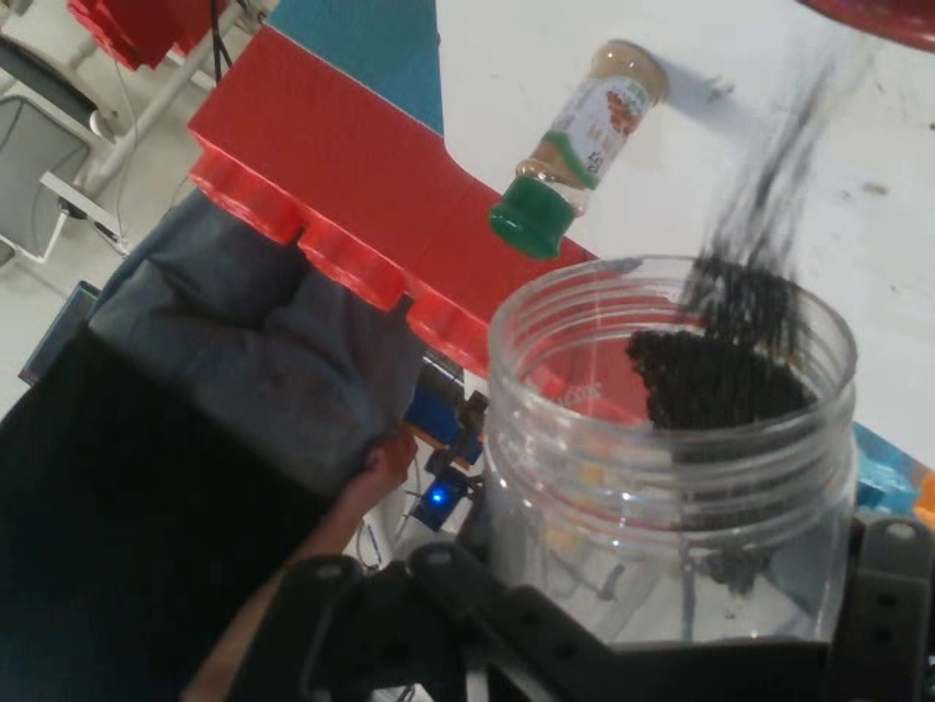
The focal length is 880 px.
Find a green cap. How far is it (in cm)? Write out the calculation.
Pixel: (533, 215)
Opposite edges: (504, 196), (560, 239)
Size in the image = sqrt((560 - 504)**2 + (239 - 196)**2) = 71 px
Real size ~ 3.1 cm
Depth = focal length * real size / size in the image = 880 * 3.1 / 71 = 38.4 cm
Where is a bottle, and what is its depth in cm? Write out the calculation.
Pixel: (624, 84)
Opposite edges: (513, 246), (645, 51)
Size in the image = sqrt((645 - 513)**2 + (246 - 51)**2) = 235 px
Real size ~ 10.4 cm
Depth = focal length * real size / size in the image = 880 * 10.4 / 235 = 38.9 cm
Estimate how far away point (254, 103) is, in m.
0.969
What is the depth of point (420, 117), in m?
0.962
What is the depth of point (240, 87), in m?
0.972
